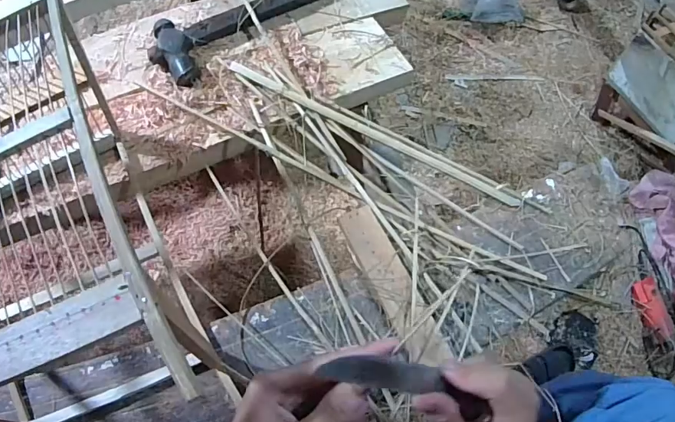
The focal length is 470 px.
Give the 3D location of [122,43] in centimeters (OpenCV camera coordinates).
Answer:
(-29.2, -21.7, 55.7)

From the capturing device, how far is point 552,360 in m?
0.908

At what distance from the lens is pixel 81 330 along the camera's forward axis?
0.661 feet

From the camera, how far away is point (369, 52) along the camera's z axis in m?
0.592

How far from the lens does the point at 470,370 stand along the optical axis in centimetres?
28.5

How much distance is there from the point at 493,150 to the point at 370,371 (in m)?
1.037

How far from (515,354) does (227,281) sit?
0.644 metres

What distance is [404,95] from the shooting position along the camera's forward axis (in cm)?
123.7

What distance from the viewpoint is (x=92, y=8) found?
0.650 meters

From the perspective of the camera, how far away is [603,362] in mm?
955

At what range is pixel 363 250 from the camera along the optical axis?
45.6cm

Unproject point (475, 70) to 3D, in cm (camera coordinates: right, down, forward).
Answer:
(41.8, -41.3, 132.7)

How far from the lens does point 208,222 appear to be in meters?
0.930

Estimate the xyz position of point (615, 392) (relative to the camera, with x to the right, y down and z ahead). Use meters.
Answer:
(0.387, 0.273, 0.548)
